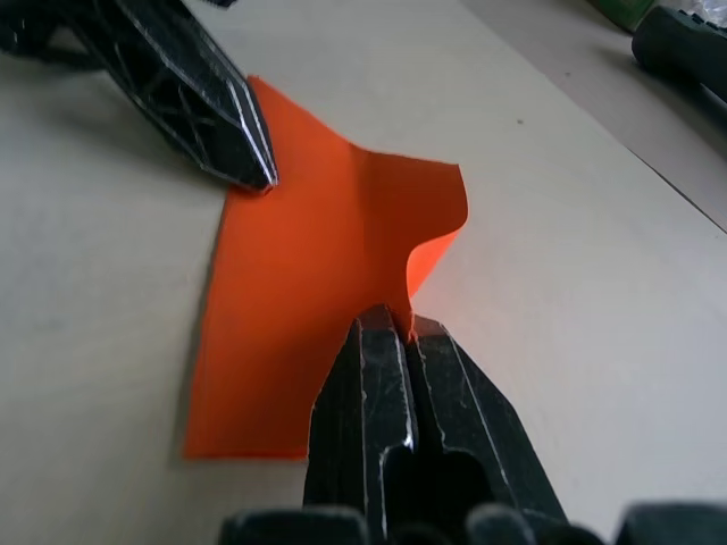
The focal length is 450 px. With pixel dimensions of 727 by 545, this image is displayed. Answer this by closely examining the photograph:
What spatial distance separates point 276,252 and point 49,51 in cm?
8.3

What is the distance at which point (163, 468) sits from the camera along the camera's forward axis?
78 mm

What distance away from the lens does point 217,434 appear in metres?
0.088

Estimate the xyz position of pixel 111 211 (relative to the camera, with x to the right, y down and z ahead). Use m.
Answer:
(-0.062, -0.014, 0.108)

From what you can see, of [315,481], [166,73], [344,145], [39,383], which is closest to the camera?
[315,481]

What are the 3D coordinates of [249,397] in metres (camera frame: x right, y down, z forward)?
(-0.024, 0.027, 0.093)

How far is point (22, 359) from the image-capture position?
3.26 inches

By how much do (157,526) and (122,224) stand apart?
6.8 cm

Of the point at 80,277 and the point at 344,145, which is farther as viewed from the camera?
the point at 344,145

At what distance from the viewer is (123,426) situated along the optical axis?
0.265 ft

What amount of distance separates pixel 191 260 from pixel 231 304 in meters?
0.015

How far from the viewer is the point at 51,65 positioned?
0.125 metres

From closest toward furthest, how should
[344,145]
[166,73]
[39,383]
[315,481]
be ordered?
[315,481]
[39,383]
[166,73]
[344,145]

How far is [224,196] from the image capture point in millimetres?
124

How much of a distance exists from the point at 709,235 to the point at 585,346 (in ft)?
0.380

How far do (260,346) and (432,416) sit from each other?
5.3cm

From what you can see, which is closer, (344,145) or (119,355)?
(119,355)

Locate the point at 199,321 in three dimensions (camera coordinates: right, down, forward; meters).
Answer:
(-0.037, 0.012, 0.099)

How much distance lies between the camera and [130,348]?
9.0cm

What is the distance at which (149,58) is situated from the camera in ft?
0.346

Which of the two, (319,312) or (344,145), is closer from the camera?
(319,312)

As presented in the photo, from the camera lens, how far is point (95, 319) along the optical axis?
3.60 inches

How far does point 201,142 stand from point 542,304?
0.104 meters
